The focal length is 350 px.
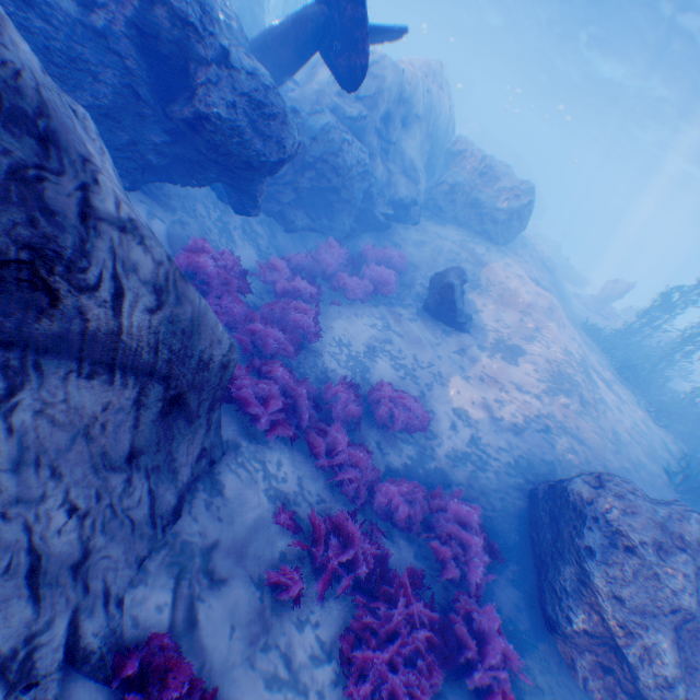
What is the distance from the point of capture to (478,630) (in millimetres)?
4926

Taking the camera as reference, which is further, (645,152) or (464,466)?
(645,152)

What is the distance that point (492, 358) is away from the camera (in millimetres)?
10766

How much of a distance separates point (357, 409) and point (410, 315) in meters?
4.87

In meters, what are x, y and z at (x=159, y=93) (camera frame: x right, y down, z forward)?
(-3.61, -4.85, 6.61)

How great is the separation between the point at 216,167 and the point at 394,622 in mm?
8761

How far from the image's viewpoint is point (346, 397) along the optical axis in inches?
314

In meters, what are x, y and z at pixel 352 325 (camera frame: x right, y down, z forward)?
(0.08, -0.72, 10.23)

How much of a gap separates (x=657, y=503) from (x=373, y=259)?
981cm

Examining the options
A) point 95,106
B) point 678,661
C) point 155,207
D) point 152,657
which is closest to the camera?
point 152,657

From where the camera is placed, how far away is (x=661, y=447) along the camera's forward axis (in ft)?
36.0

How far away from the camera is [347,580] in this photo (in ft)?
15.5

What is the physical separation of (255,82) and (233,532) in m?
7.62

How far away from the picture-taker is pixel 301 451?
6.67 meters

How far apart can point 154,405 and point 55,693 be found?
197cm

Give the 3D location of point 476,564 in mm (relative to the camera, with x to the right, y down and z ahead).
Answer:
(2084, 3545, 5773)

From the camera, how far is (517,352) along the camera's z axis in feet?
36.7

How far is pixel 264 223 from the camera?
11.5 metres

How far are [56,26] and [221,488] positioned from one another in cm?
747

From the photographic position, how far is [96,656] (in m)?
2.65

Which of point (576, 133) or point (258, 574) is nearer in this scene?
point (258, 574)

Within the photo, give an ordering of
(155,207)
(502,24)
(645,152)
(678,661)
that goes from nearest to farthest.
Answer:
1. (678,661)
2. (155,207)
3. (502,24)
4. (645,152)
